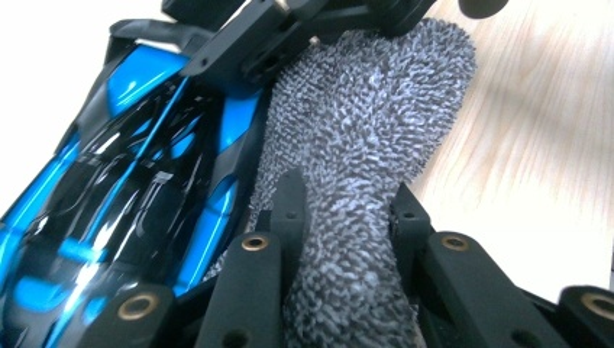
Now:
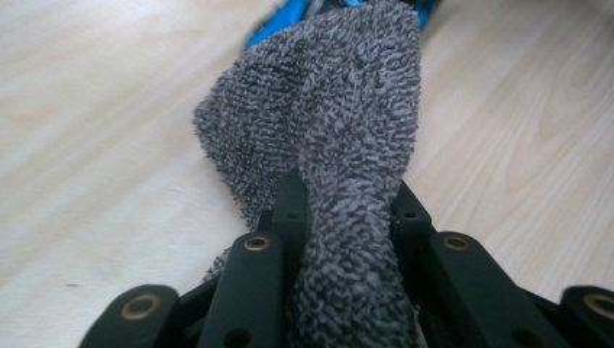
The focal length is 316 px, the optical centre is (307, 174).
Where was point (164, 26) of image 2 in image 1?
out of view
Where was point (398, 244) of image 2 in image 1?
on the gripper
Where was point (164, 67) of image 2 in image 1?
out of view
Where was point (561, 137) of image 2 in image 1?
hidden
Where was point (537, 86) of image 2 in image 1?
hidden
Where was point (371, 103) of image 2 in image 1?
moved
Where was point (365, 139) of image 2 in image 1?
moved
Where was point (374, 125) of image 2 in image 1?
moved
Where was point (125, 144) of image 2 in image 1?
out of view
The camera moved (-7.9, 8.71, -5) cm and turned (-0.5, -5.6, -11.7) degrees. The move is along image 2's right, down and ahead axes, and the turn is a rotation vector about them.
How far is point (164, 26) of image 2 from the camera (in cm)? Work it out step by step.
Match in image 1: out of view, so can't triangulate
Estimated depth ≈ 16.0 cm
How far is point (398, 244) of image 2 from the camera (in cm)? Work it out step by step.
Match in image 1: it moves with the camera, so can't triangulate
Estimated depth ≈ 7.4 cm
